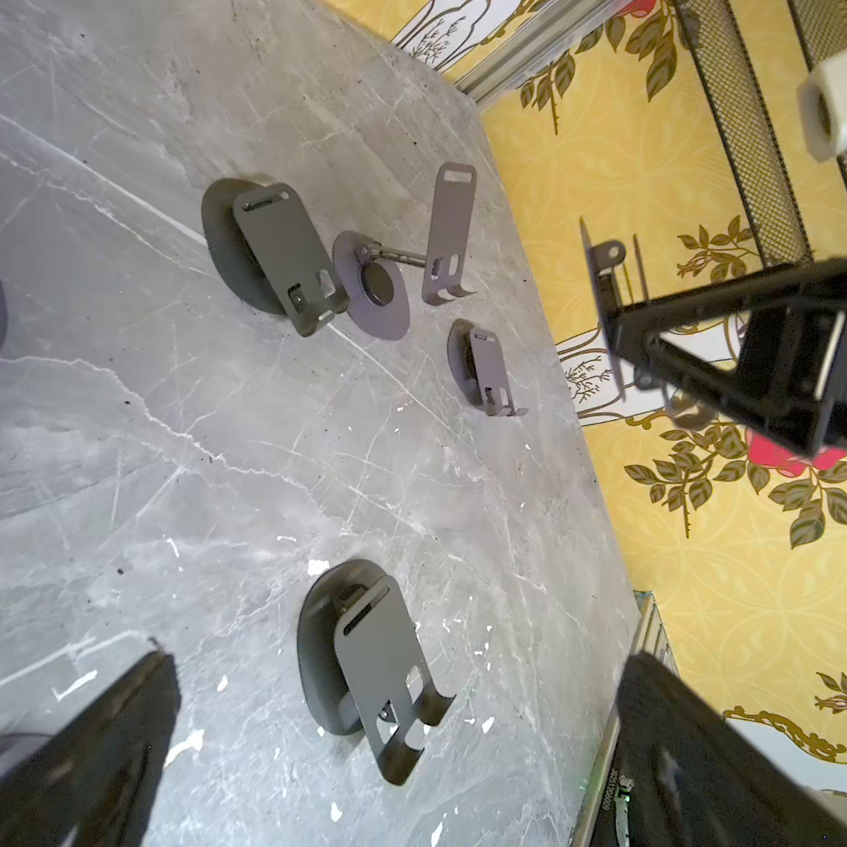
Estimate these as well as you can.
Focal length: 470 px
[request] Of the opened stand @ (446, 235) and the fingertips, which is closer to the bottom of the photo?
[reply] the fingertips
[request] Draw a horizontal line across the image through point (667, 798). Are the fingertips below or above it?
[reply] above
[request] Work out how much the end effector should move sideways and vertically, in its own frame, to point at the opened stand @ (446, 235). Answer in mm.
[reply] 38 mm right, 43 mm up
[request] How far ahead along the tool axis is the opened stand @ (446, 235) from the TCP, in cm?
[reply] 27.2 cm
